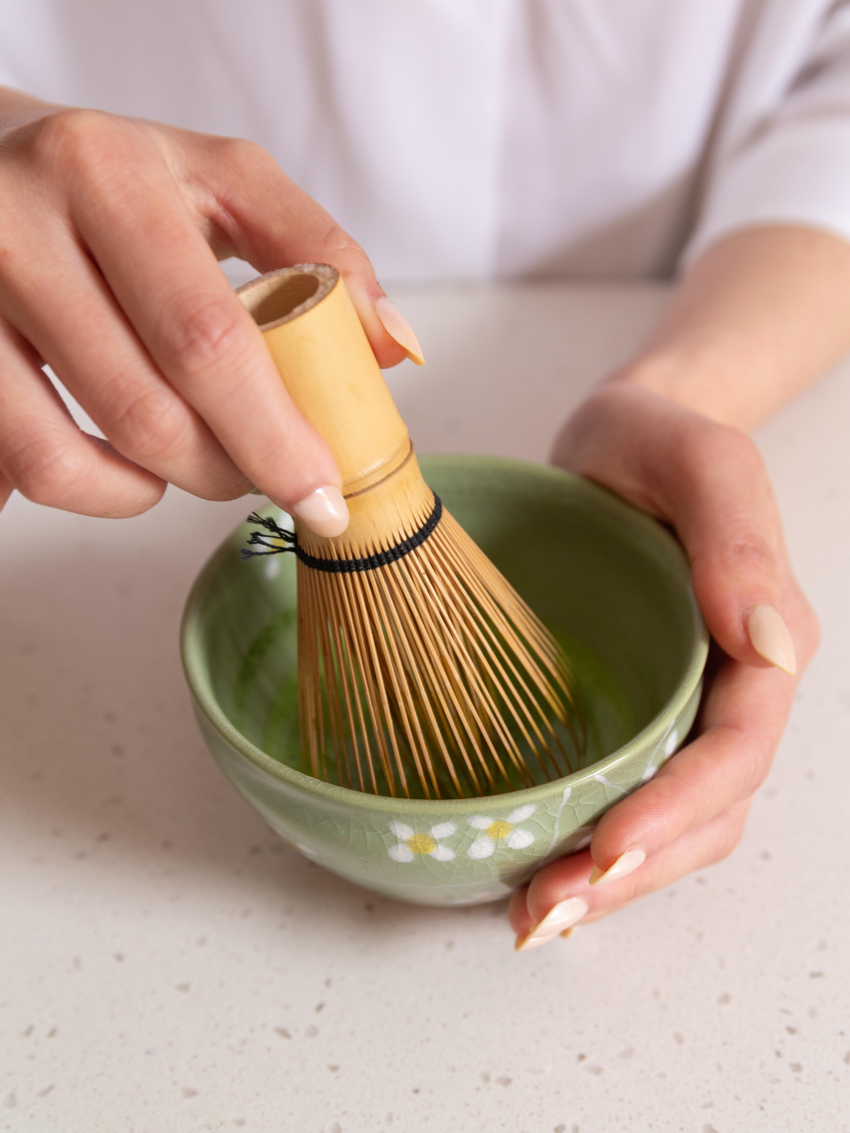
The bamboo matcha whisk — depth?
Maybe 244 millimeters.
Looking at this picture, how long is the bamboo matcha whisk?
About 109 millimeters, I think.
